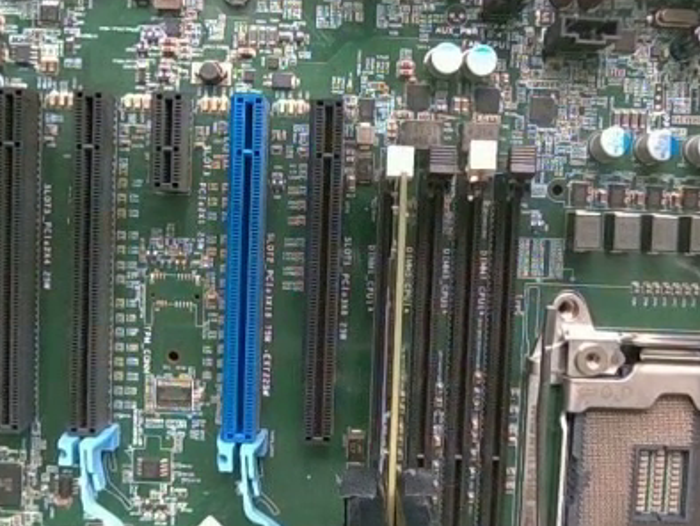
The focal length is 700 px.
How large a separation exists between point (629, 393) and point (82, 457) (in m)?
0.144

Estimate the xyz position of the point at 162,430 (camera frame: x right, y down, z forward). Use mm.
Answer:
(-52, 46, 192)

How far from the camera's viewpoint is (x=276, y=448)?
0.193 metres

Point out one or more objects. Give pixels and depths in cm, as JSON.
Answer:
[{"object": "ram", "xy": [393, 345], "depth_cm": 18.6}]

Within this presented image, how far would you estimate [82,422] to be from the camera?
184 mm

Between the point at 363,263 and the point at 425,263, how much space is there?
0.017 m

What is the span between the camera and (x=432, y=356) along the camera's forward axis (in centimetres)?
19.0

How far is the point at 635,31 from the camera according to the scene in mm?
188

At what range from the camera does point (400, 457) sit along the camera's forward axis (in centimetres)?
18.9

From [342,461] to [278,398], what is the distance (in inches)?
0.97

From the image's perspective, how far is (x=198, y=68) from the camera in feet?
0.608

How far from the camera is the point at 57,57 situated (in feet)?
0.605

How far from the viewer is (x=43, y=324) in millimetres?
189

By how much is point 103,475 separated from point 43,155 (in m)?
0.088

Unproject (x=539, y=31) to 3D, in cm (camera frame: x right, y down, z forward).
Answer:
(5.1, -6.2, 18.7)
